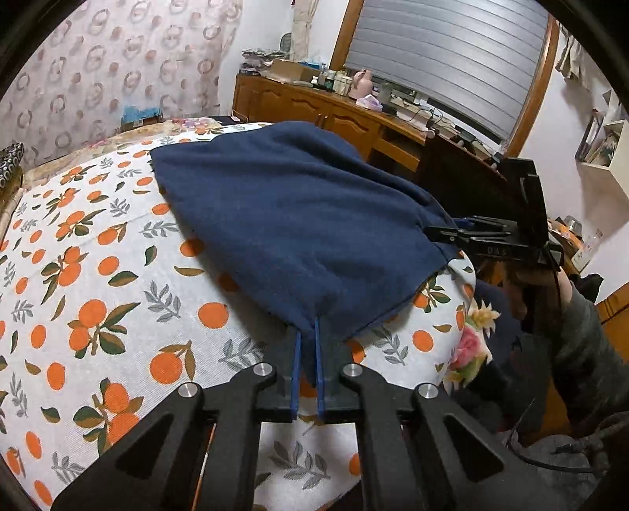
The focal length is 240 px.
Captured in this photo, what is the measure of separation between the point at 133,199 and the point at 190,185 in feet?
0.227

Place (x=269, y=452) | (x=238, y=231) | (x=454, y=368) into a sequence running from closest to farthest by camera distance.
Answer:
1. (x=269, y=452)
2. (x=238, y=231)
3. (x=454, y=368)

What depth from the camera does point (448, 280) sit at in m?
0.241

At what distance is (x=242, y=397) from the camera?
0.207ft

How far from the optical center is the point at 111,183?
20.9 cm

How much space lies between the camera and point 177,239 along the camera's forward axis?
0.183 meters

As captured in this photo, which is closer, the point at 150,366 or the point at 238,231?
the point at 150,366

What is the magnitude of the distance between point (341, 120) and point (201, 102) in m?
1.268

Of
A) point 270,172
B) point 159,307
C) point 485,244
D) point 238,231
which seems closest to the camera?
point 159,307

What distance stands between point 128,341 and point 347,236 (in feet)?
0.619

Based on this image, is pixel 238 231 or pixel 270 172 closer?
pixel 238 231

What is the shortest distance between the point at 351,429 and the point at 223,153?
0.312m

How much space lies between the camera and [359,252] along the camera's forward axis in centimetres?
19.3

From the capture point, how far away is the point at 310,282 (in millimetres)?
159

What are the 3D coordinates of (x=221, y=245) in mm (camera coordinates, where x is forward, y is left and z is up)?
(167, 67, 7)

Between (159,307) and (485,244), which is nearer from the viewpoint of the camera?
(159,307)

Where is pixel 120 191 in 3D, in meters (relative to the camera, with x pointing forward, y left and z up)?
(0.205, 0.220, 0.076)

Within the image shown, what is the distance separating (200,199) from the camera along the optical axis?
0.666ft

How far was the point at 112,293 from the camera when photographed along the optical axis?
0.132m

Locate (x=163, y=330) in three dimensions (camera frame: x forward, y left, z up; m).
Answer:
(0.130, 0.098, -0.048)

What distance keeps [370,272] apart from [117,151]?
399 mm

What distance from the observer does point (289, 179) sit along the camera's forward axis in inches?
9.88

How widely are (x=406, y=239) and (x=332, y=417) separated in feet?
0.663
